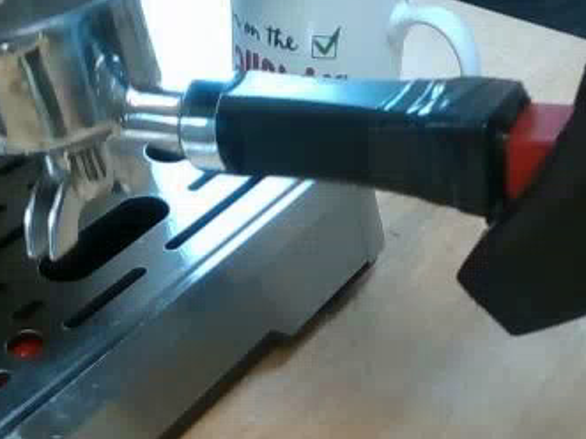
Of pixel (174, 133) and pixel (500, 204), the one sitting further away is pixel (174, 133).
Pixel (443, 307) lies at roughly 439 millimeters from the camera.
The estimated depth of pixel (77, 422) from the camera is 315 millimeters.
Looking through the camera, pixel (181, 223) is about 385 millimeters away.
